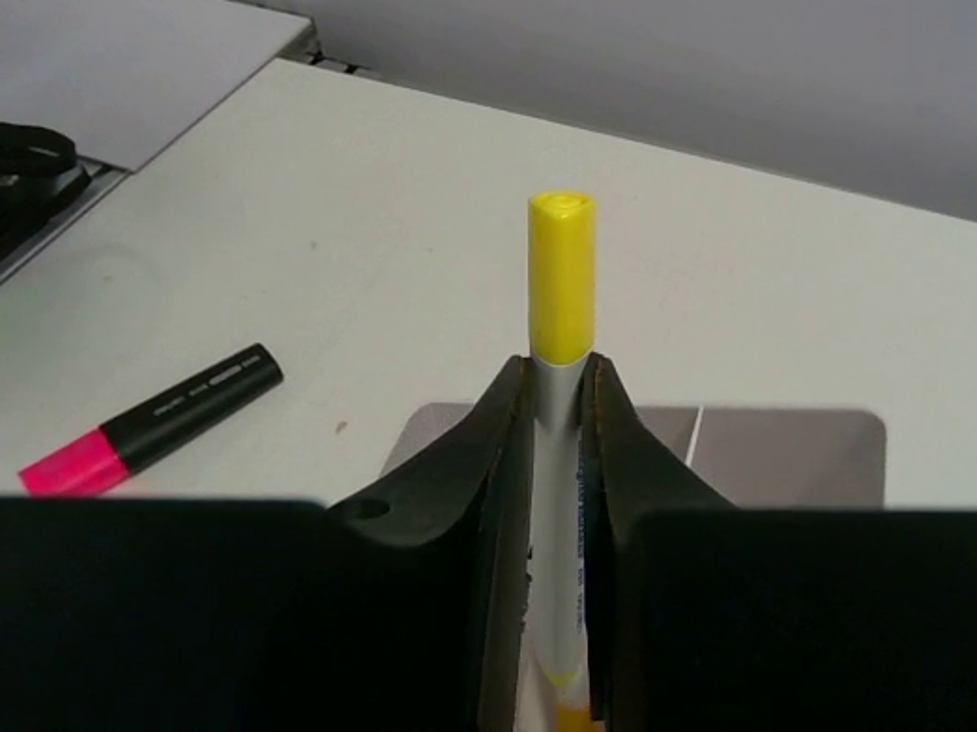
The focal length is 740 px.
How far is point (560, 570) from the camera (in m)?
0.152
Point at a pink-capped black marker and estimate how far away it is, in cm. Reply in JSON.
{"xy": [116, 450], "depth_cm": 30.2}
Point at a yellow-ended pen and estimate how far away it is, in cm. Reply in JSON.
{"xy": [562, 218], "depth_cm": 12.5}
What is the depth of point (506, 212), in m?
0.428
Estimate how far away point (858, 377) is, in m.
0.362
